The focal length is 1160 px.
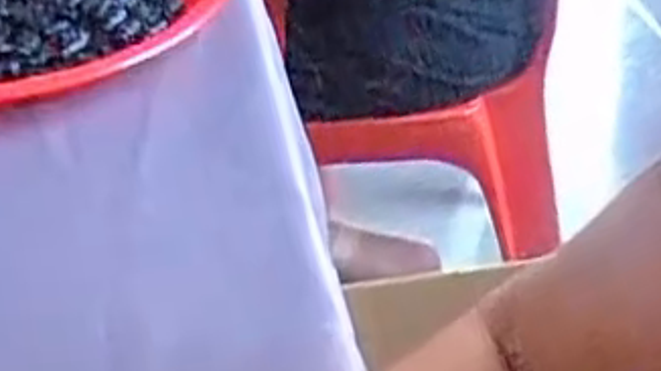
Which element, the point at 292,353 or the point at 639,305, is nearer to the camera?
the point at 639,305

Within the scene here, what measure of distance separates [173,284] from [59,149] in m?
0.111

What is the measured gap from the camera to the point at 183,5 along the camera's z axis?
0.704 meters

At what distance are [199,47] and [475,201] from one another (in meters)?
0.828

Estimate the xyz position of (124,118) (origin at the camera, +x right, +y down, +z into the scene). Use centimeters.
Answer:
(-10.9, -3.5, 61.3)

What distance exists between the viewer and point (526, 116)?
106.8 cm

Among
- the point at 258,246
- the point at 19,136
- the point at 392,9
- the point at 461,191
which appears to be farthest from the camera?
the point at 461,191

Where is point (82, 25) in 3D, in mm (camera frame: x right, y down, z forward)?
(-145, -93, 671)

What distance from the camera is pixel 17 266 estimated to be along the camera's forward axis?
63.6 cm

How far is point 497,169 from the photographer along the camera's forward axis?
1.101 meters

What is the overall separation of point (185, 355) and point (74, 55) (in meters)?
0.193

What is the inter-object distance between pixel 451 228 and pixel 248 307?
2.522 ft

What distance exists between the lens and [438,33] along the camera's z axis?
3.198 ft

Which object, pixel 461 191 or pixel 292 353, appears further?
pixel 461 191

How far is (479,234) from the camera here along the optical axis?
145.6 cm

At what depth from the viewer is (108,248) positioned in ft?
2.100

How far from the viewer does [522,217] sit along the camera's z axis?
115.8 centimetres

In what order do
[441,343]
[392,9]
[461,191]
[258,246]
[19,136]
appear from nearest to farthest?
[441,343] → [19,136] → [258,246] → [392,9] → [461,191]

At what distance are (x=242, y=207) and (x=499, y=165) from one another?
1.623ft

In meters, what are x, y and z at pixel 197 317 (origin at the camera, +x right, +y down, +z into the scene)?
(-0.079, 0.078, 0.691)

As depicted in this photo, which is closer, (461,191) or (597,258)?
(597,258)

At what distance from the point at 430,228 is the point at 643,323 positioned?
1.075 metres

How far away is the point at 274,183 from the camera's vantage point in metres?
0.649
